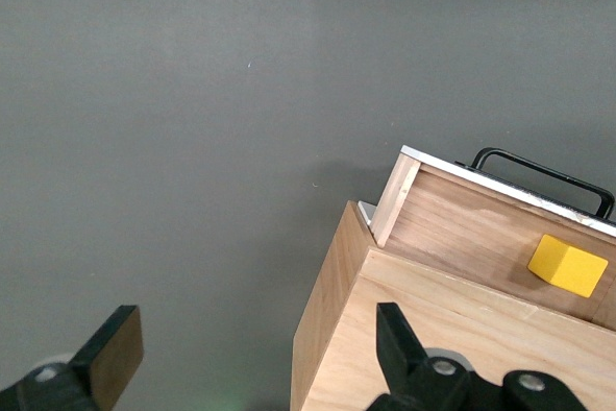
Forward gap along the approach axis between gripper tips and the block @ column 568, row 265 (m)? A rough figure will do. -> 0.29 m
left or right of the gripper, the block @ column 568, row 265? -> right
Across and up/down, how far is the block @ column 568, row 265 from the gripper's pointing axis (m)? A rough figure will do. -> 0.33 m to the right, then 0.06 m down
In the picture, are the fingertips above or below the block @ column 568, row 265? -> below
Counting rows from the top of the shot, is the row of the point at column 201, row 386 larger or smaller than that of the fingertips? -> larger
